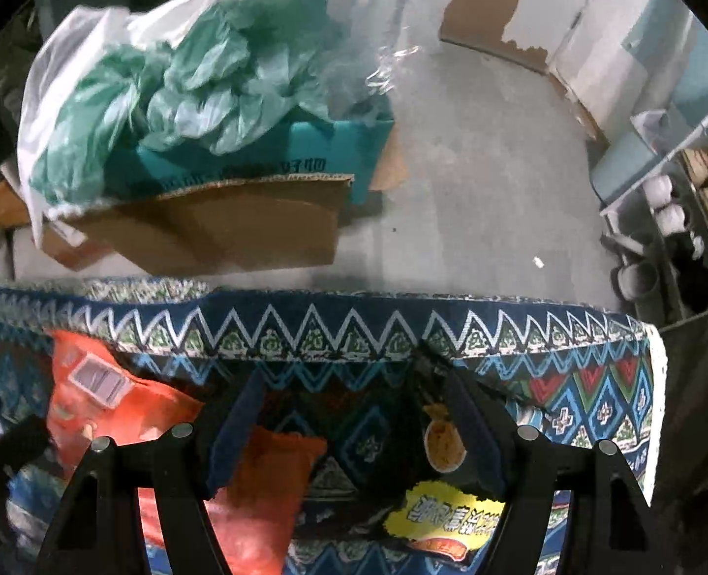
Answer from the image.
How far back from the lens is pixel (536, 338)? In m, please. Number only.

0.133

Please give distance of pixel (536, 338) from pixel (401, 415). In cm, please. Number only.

7.8

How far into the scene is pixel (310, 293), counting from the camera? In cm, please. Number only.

12.9

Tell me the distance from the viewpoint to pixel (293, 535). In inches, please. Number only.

4.5

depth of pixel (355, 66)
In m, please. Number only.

0.141

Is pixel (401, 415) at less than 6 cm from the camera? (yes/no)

No.

